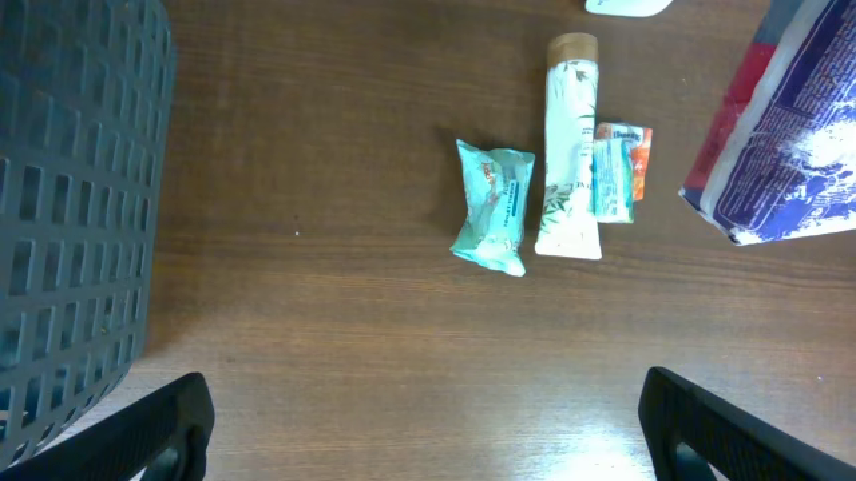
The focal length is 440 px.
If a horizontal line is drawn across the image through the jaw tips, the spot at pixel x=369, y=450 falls below it.
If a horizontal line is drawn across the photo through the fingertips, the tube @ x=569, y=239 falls above it.
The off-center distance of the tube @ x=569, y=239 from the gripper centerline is 0.13 meters to the right.
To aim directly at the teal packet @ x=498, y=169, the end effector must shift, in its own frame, down.
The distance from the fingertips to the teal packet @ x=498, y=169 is 0.32 meters.
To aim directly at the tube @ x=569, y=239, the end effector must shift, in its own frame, down.
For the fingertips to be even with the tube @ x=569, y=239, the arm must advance 0.29 meters.
